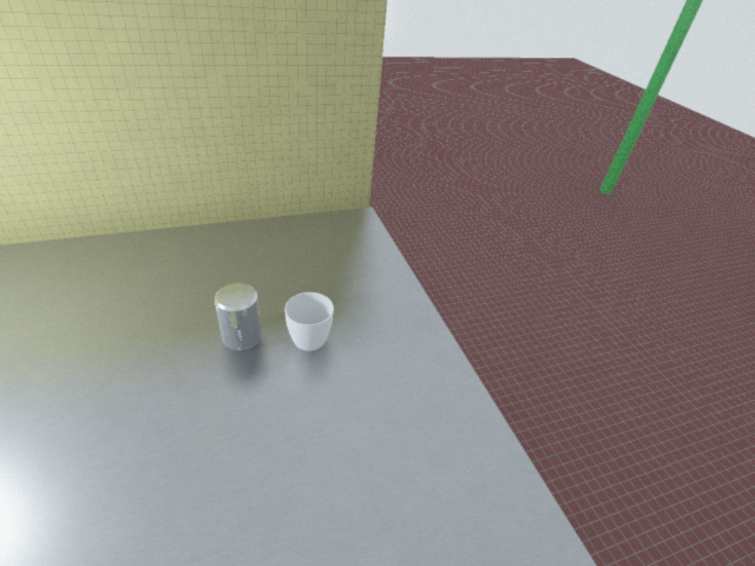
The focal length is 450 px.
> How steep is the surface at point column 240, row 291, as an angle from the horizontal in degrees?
0
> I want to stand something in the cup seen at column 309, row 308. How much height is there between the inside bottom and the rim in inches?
3
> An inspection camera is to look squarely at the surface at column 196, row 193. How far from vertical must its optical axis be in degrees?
90
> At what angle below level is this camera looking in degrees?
40
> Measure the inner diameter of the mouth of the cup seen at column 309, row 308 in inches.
3
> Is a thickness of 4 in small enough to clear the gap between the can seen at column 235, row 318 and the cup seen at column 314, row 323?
Nope
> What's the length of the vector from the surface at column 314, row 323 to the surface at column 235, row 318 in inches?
7
